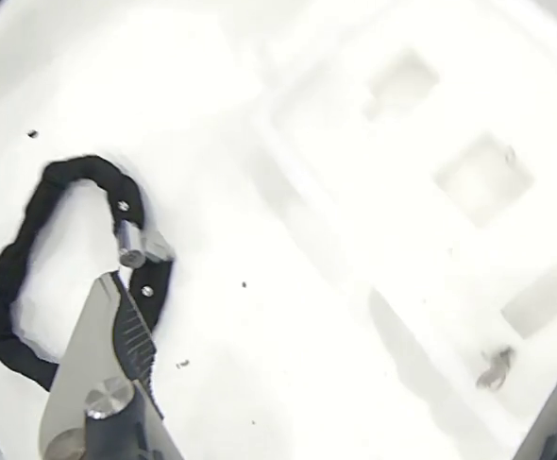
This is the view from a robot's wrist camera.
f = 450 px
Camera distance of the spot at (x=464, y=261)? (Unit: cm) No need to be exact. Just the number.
27
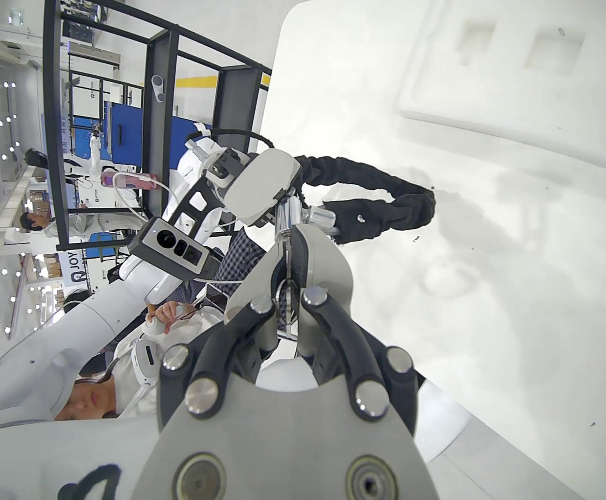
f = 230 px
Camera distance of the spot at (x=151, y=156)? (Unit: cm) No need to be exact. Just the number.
104
